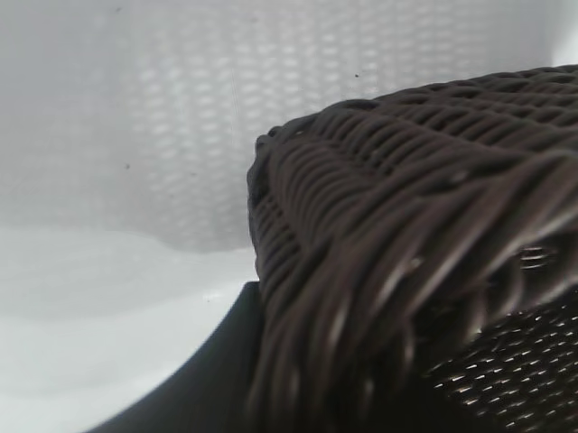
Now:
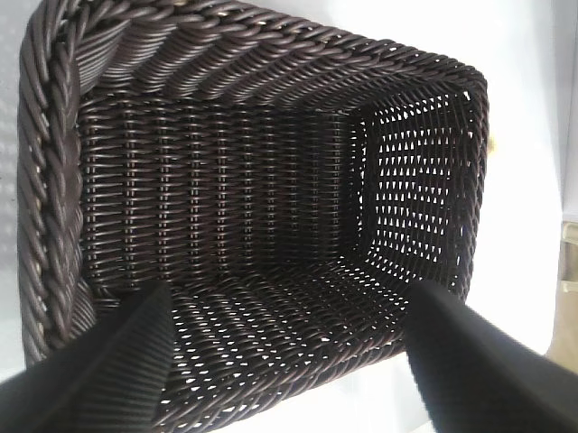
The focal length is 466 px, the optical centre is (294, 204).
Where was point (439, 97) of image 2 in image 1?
out of view
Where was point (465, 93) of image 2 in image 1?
out of view
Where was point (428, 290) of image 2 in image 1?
on the gripper
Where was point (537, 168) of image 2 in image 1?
out of view
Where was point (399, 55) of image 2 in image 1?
out of view
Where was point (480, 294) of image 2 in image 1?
out of view
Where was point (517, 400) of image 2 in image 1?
on the gripper
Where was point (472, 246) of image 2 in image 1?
out of view
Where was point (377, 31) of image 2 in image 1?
out of view
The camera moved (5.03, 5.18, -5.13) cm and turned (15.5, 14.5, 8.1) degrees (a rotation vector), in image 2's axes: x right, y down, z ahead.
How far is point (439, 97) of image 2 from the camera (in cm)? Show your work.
Same point in image 1: out of view, so can't triangulate
Depth: about 31.1 cm
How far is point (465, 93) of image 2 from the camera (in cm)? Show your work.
Same point in image 1: out of view, so can't triangulate
Depth: about 30.1 cm
